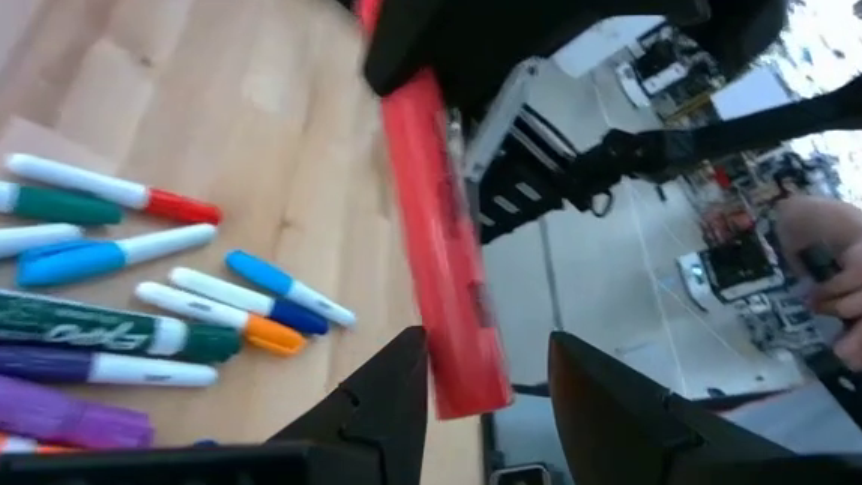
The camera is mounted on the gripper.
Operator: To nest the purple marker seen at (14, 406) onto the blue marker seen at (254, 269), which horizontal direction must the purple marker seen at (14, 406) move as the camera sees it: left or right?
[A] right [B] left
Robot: A
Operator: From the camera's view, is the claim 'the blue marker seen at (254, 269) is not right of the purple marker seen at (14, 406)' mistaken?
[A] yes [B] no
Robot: A
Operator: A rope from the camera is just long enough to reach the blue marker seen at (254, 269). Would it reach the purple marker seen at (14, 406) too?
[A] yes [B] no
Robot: A
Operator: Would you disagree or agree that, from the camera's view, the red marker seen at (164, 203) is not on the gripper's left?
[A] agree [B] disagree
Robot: B
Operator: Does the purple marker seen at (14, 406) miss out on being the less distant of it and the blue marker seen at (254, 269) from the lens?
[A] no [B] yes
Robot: A
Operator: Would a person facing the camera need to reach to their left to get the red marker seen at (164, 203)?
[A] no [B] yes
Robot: A
